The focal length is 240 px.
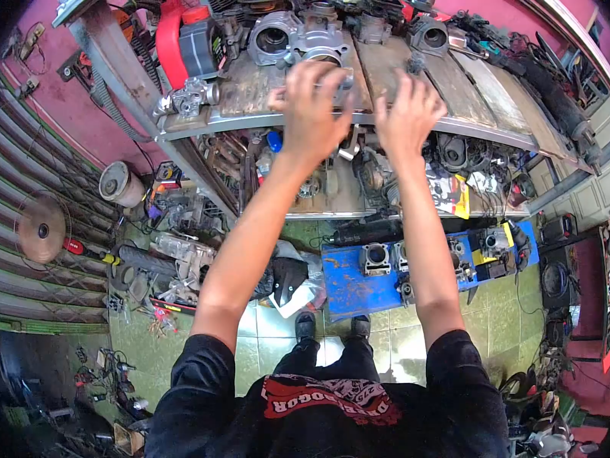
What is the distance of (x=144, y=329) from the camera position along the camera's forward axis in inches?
51.33

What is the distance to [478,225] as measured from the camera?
1243 millimetres

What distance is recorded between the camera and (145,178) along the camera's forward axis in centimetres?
149.3

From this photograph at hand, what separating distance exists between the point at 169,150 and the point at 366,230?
1086 millimetres

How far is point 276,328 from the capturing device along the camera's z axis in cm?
133.1

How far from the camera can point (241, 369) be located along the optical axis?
1.243 meters

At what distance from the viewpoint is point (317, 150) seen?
30.6 cm

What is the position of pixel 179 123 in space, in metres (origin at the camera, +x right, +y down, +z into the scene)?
(-0.253, -0.212, 0.388)

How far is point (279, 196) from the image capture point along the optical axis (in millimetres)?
327

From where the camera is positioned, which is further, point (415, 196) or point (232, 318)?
point (415, 196)

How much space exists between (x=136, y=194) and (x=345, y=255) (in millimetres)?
1559

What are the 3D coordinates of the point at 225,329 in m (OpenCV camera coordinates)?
(-0.107, 0.134, 0.282)

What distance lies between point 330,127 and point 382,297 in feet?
2.500

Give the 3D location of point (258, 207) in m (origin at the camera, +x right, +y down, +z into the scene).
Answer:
(-0.063, -0.029, 0.319)

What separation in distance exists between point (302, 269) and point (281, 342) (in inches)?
18.32

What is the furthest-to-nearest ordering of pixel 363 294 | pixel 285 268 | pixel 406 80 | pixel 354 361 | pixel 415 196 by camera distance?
pixel 285 268, pixel 363 294, pixel 354 361, pixel 415 196, pixel 406 80

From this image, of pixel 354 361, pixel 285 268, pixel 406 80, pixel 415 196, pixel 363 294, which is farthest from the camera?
pixel 285 268

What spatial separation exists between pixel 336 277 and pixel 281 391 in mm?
672

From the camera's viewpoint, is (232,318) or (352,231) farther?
(352,231)

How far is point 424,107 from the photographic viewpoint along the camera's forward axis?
28.6 cm

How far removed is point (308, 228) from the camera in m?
1.452

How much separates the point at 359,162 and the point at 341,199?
0.175 metres

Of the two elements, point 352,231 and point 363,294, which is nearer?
point 363,294
